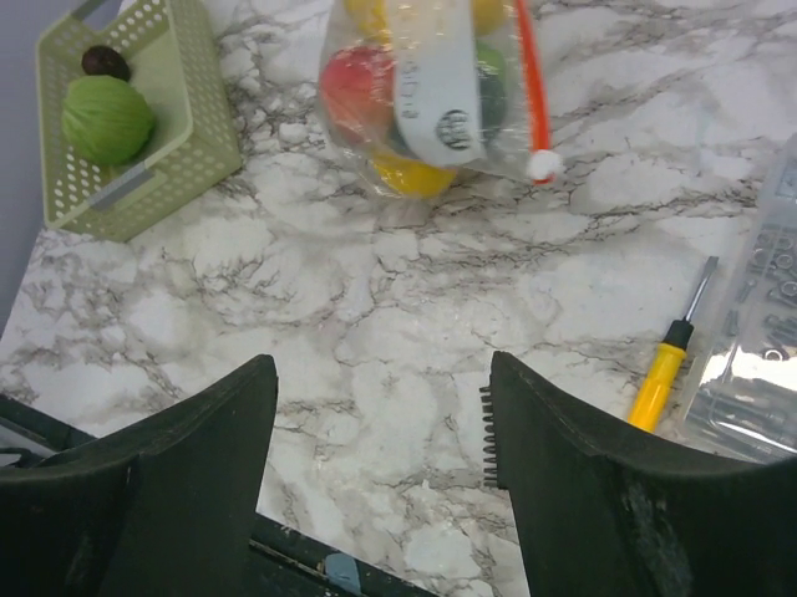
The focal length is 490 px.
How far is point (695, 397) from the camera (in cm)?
30.9
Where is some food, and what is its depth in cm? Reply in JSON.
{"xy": [101, 59], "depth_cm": 60.3}
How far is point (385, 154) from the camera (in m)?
0.341
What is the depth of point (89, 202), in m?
0.473
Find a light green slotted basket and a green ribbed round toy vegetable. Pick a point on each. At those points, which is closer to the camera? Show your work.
Light green slotted basket: pixel (169, 81), depth ≈ 60.9 cm
Green ribbed round toy vegetable: pixel (106, 118), depth ≈ 53.1 cm
Comparison: 53.1 < 60.9
Closer: green ribbed round toy vegetable
